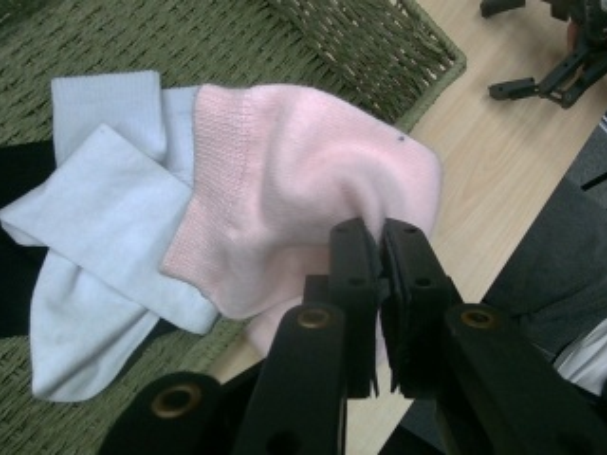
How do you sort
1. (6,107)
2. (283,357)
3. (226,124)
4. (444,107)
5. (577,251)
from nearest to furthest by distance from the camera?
(283,357) < (226,124) < (6,107) < (444,107) < (577,251)

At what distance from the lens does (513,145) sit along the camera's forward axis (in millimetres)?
387

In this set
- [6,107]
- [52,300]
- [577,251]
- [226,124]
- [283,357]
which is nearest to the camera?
[283,357]

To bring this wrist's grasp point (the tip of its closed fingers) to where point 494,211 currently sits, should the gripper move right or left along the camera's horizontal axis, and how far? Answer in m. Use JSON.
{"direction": "right", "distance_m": 0.161}

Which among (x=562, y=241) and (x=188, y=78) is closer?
(x=188, y=78)

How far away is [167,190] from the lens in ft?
0.923

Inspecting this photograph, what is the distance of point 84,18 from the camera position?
308 mm

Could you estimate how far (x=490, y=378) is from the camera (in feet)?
0.182

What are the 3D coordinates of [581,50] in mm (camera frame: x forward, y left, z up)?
(333, -238, 152)

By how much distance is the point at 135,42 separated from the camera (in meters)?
0.314

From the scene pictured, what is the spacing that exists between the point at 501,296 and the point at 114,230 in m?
0.443

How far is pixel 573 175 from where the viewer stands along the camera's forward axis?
3.923 feet

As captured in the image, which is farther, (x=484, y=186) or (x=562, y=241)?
(x=562, y=241)

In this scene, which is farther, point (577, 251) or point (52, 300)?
point (577, 251)

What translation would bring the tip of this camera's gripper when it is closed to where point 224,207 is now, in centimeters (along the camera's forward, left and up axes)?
(2.4, 4.4, 1.4)

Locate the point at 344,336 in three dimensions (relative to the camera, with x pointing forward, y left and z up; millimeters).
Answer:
(67, -7, -18)

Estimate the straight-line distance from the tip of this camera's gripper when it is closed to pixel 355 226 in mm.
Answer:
9

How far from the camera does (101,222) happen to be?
0.877 ft

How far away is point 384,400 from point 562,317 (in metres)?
0.272

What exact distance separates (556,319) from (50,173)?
52.1 cm

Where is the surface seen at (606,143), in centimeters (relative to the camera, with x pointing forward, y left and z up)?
(123.3, -96.4, 26.9)

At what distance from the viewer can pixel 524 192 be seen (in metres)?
0.385

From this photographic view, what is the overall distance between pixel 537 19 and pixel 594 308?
32.4 cm

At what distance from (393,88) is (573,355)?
0.349 metres

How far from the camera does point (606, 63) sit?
32.5cm

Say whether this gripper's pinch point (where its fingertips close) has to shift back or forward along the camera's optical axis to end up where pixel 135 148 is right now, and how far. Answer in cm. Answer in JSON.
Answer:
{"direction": "forward", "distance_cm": 15.9}

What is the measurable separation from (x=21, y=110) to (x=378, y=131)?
0.273 metres
